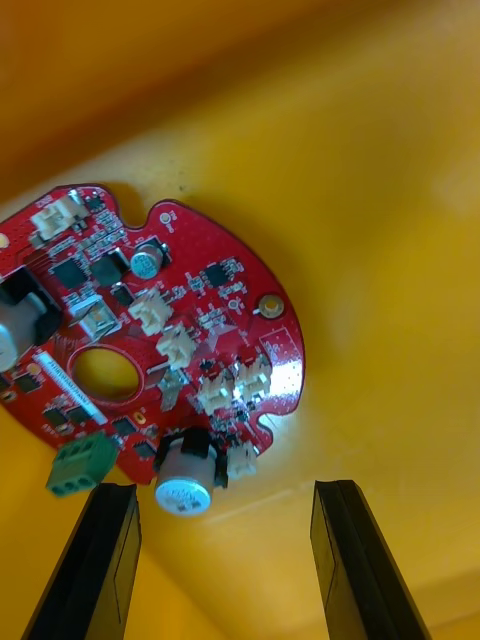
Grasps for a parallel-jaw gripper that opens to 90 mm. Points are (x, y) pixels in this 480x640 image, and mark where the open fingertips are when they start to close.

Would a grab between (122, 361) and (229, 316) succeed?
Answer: Yes

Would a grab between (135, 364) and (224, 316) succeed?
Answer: Yes

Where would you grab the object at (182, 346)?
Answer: [[134, 354], [212, 319]]

